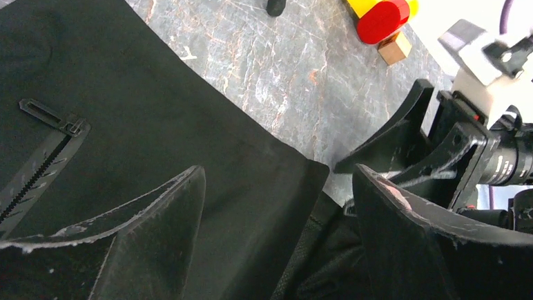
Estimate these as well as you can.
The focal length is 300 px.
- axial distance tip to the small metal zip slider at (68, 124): 4.1 centimetres.
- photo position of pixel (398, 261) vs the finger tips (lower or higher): Lower.
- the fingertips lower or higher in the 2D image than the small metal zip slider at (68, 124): Lower.
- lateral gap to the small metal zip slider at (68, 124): Left: 12.8 centimetres.
